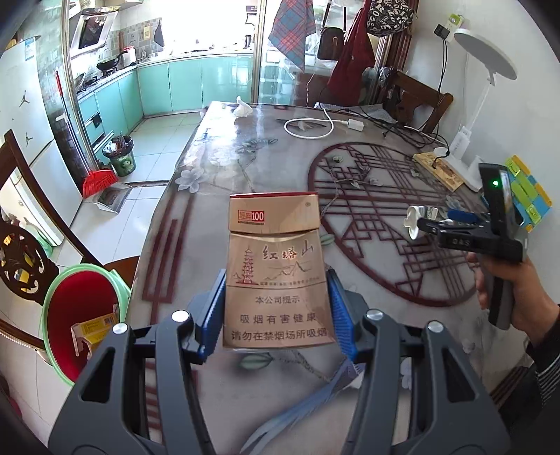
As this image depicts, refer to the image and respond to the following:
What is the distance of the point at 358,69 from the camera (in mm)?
814

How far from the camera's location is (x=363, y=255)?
275 mm

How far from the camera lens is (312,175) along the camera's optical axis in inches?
14.89

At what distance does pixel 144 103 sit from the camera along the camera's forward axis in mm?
2027

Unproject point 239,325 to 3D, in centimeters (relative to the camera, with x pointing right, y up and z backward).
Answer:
(-1.9, -5.0, -9.3)

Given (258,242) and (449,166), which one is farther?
(449,166)

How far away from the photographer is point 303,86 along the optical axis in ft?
3.249

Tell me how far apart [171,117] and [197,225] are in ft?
8.421

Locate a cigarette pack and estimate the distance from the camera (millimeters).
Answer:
(276, 269), 110 millimeters

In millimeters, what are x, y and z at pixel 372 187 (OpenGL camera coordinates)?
(177, 61, -377)

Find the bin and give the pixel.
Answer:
(82,315)

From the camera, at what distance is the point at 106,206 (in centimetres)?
115.9

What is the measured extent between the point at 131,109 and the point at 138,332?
272.7cm

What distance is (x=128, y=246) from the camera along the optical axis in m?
1.047

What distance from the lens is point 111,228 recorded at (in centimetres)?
110.8

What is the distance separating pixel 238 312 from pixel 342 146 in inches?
18.24

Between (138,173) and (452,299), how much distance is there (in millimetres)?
1947

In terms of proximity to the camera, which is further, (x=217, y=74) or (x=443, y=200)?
(x=217, y=74)

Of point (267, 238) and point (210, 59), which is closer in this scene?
point (267, 238)
